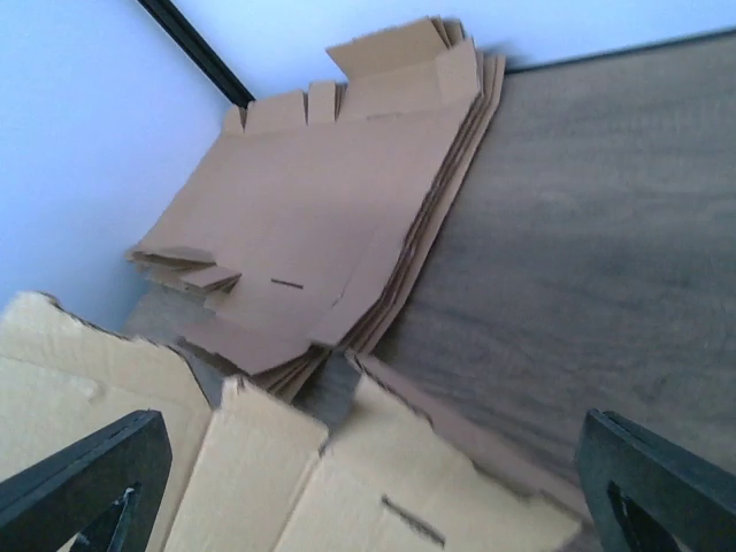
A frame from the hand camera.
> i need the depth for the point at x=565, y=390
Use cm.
29.5 cm
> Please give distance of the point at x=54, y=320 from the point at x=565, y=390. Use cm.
28.5 cm
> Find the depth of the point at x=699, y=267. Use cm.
29.2 cm
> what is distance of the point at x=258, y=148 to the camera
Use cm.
72.9 cm
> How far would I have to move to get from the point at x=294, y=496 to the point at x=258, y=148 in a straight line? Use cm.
63.2 cm
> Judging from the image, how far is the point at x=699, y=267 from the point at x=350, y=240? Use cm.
30.4 cm
